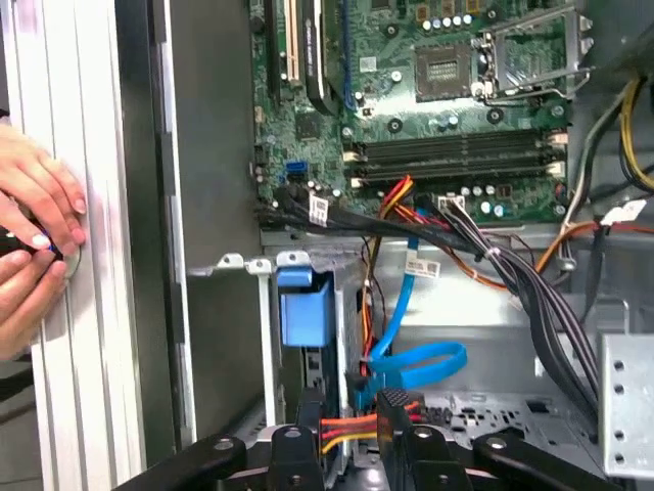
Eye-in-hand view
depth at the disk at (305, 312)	8 in
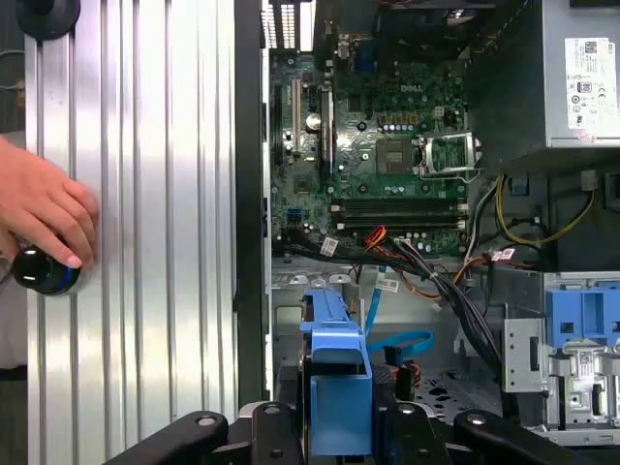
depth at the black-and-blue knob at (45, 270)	16 in
